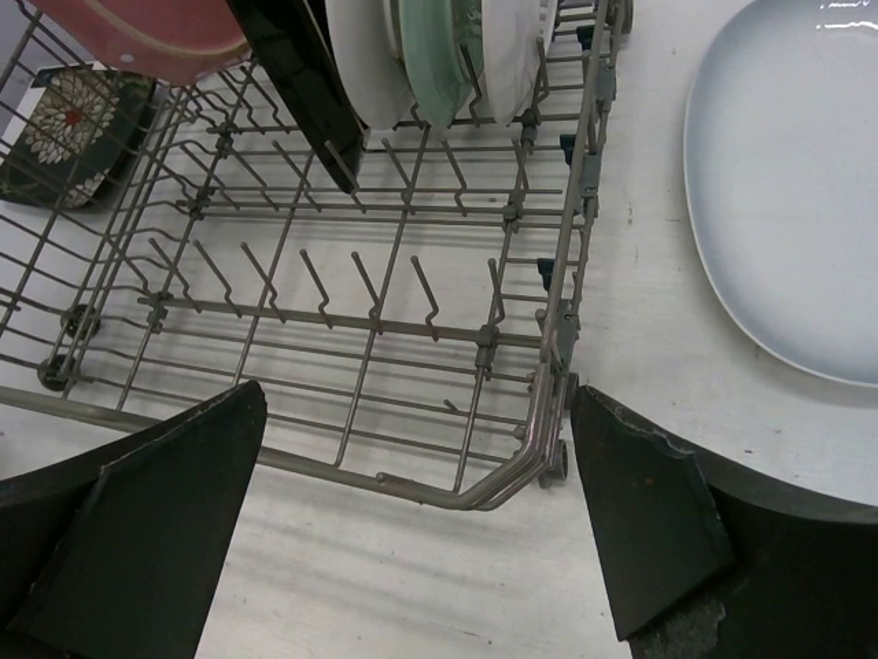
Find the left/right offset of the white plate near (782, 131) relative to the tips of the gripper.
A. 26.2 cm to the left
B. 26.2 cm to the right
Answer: B. 26.2 cm to the right
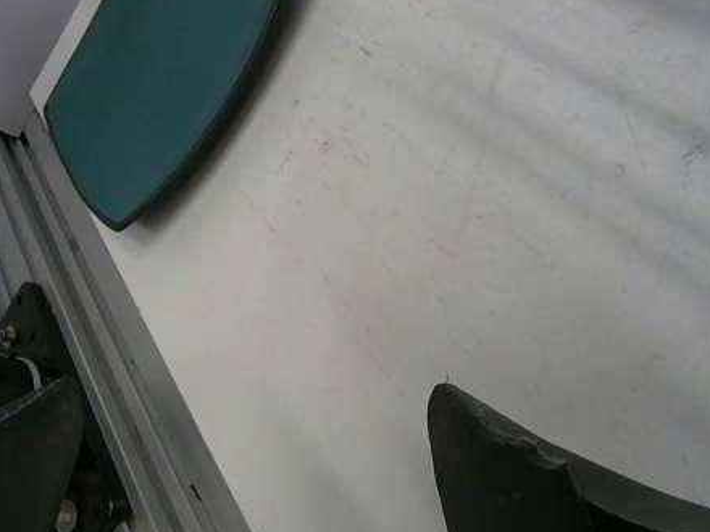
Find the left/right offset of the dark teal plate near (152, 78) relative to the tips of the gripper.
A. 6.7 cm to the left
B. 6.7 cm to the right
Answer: A. 6.7 cm to the left
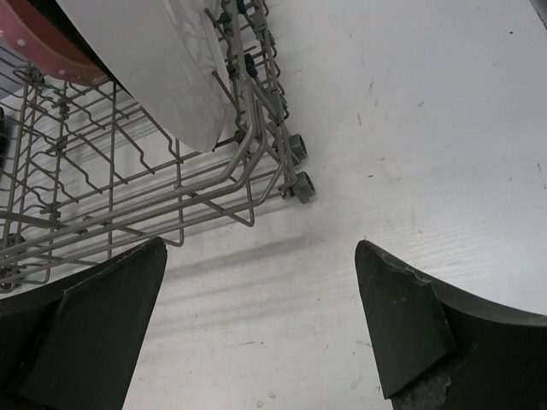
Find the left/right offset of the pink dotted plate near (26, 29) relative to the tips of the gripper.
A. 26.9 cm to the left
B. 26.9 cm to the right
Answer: A. 26.9 cm to the left
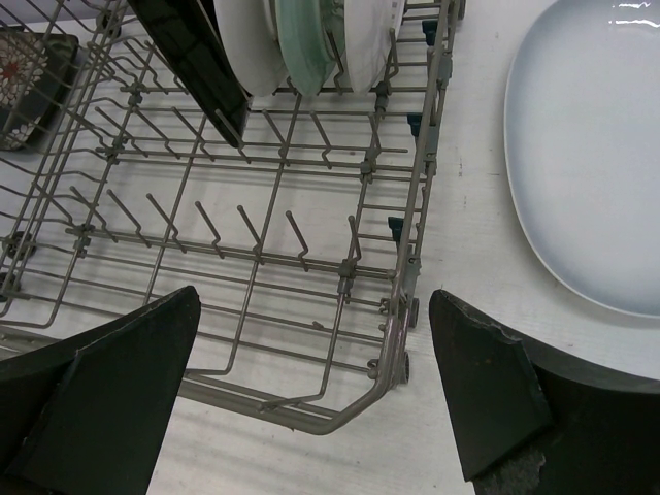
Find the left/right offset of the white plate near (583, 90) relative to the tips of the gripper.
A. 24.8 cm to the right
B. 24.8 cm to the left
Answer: A. 24.8 cm to the right
